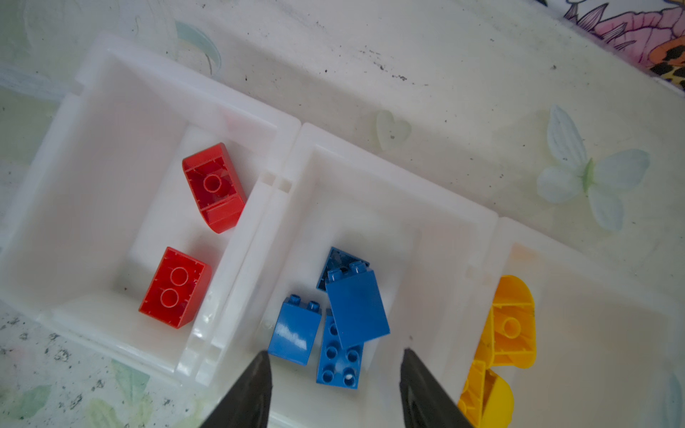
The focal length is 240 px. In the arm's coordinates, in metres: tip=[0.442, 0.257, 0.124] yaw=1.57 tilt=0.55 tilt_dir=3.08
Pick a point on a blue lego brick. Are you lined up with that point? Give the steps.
Blue lego brick: pixel (298, 321)
Spot straight below the gripper: (334, 319)
Offset right in the picture ~ -0.027 m
Offset up in the picture ~ -0.012 m
Picture right, in the arm's axes = (cos(yaw), sin(yaw)) = (cos(1.57), sin(1.57)) = (0.001, 1.000)
Picture up, in the arm's axes = (-sin(yaw), cos(yaw)) = (-1.000, 0.001)
Move = offset right * picture right + offset up * picture up = -0.027 * (0.001, 1.000) + (-0.012) * (-1.000, 0.001) = (0.012, -0.027) m
New position = tip + move = (0.442, 0.257) + (0.012, -0.027) = (0.454, 0.230) m
Distance to move = sqrt(0.012**2 + (-0.027)**2) = 0.030 m
Lined up (within 0.02 m)? 0.030 >= 0.02, so no
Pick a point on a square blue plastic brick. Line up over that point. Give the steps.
Square blue plastic brick: pixel (355, 300)
Spot straight below the gripper: (334, 319)
Offset right in the picture ~ 0.012 m
Offset up in the picture ~ 0.010 m
Picture right, in the arm's axes = (cos(yaw), sin(yaw)) = (cos(1.57), sin(1.57)) = (0.001, 1.000)
Picture up, in the arm's axes = (-sin(yaw), cos(yaw)) = (-1.000, 0.001)
Move = offset right * picture right + offset up * picture up = 0.012 * (0.001, 1.000) + 0.010 * (-1.000, 0.001) = (-0.010, 0.012) m
New position = tip + move = (0.442, 0.257) + (-0.010, 0.012) = (0.432, 0.269) m
Distance to move = sqrt((-0.010)**2 + 0.012**2) = 0.016 m
Lined up to begin with (within 0.02 m)? 0.016 < 0.02, so yes
